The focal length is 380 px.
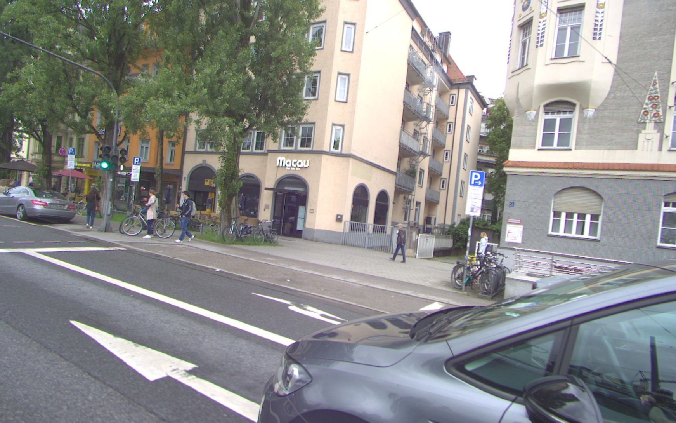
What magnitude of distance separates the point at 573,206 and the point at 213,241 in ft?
51.6

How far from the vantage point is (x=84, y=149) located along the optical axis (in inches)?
1539

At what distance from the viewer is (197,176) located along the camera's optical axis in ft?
98.4

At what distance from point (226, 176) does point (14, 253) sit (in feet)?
30.0

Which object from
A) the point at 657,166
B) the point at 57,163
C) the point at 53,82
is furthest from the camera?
the point at 57,163

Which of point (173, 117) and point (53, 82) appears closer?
point (173, 117)

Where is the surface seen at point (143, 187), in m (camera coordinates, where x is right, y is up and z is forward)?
(-18.25, 2.19, 35.83)

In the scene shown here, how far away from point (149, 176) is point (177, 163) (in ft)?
9.57

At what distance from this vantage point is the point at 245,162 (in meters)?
27.4

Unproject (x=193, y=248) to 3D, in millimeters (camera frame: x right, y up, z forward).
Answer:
(-4853, -1170, 12753)

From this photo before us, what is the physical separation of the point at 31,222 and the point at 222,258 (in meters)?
10.2

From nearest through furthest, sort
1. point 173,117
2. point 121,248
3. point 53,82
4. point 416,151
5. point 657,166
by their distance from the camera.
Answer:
point 121,248, point 173,117, point 657,166, point 53,82, point 416,151

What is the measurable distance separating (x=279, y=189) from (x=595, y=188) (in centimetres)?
1604

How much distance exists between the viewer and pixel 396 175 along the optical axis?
28859mm

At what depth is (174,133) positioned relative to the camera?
1327 cm

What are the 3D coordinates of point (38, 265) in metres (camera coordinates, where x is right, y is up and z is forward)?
(-5.67, -0.98, 7.20)

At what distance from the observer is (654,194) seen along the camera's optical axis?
1551 cm

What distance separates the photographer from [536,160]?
58.3 feet

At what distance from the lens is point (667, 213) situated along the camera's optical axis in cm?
1586

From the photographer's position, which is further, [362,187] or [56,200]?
[362,187]

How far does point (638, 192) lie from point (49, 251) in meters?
20.4

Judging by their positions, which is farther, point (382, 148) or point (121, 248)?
point (382, 148)

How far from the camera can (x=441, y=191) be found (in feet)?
138
